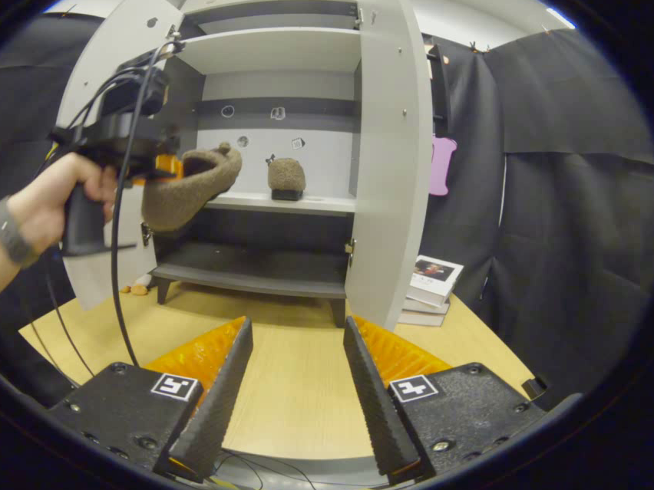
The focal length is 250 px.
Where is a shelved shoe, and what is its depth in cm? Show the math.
Location: (286, 176)
Endpoints: (268, 179), (305, 179)
Apparent size = 305 - 268 = 37 px
Actual size ≈ 7.1 cm
Depth = focal length × actual size / apparent size = 250 × 7.1 / 37 = 48.0 cm
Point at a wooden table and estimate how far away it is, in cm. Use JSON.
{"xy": [281, 391], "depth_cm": 32.8}
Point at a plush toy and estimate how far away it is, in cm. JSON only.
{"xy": [137, 289], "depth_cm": 58.5}
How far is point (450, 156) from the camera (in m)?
0.867
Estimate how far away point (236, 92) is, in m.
0.673
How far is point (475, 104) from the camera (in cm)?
77.8
